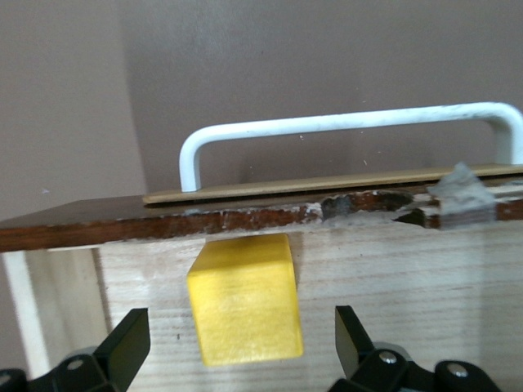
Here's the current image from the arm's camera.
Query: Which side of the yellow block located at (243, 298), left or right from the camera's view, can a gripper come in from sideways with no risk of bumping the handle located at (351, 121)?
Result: Left.
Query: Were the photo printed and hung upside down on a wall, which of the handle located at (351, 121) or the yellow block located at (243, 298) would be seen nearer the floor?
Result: The handle.
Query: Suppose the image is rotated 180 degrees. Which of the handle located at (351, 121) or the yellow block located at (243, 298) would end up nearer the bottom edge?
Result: The handle.
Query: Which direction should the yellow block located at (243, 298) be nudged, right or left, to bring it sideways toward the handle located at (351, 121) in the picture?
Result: Right.
